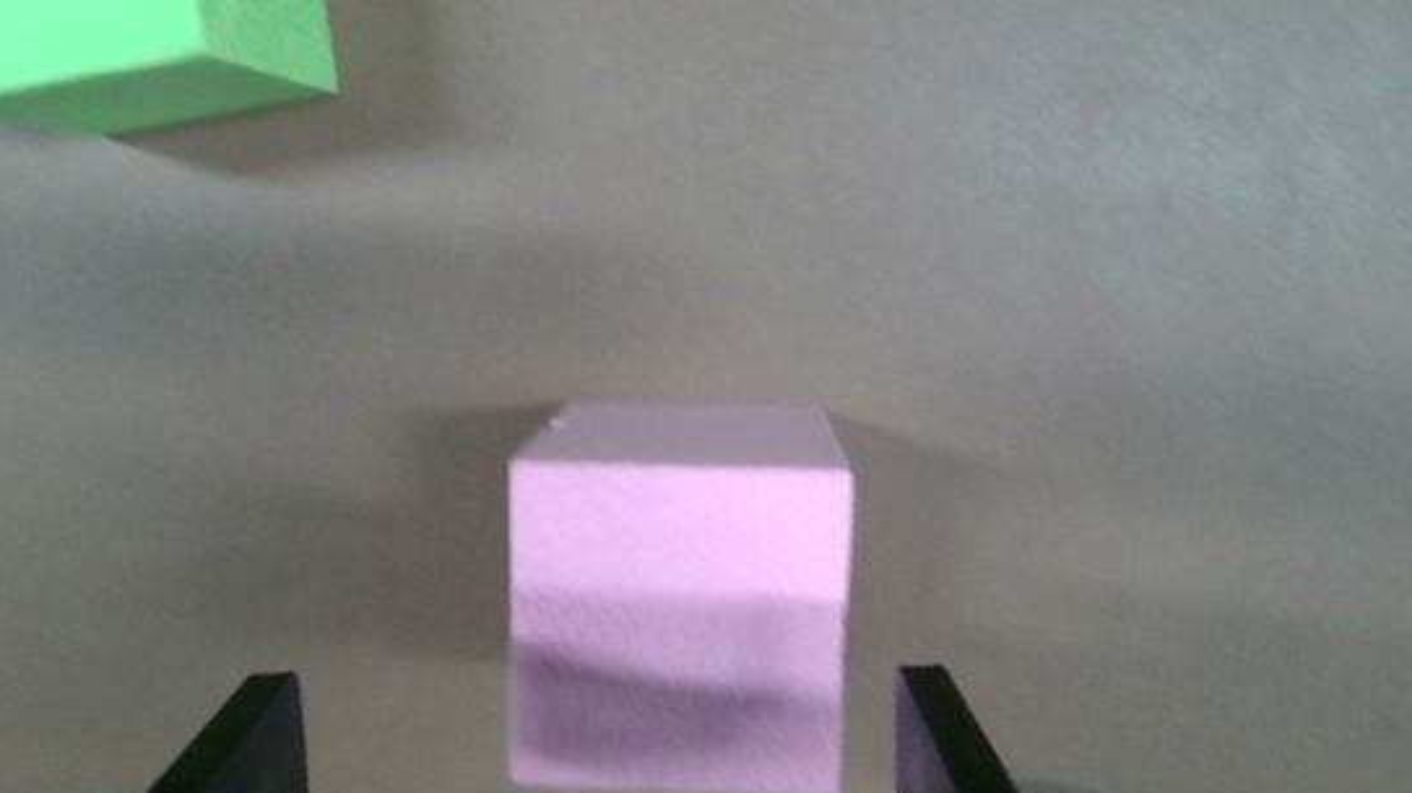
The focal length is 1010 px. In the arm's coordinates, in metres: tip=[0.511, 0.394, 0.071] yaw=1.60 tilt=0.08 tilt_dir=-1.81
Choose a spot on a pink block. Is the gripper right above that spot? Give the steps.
Pink block: at (679, 596)
Where the gripper would land: (603, 682)
Error right in the image ≈ 0.013 m
Error up in the image ≈ 0.016 m
Image right, in the arm's axes = (cos(yaw), sin(yaw)) = (cos(1.60), sin(1.60)) = (-0.029, 1.000)
Image up, in the arm's axes = (-sin(yaw), cos(yaw)) = (-1.000, -0.029)
Move = error right × image right + error up × image up = 0.013 × (-0.029, 1.000) + 0.016 × (-1.000, -0.029) = (-0.016, 0.013) m
Goal = tip + move = (0.511, 0.394) + (-0.016, 0.013) = (0.495, 0.407) m
Length of the move = √((-0.016)² + 0.013²) = 0.021 m
Lined up (within 0.02 m)? 0.021 ≥ 0.02, so no
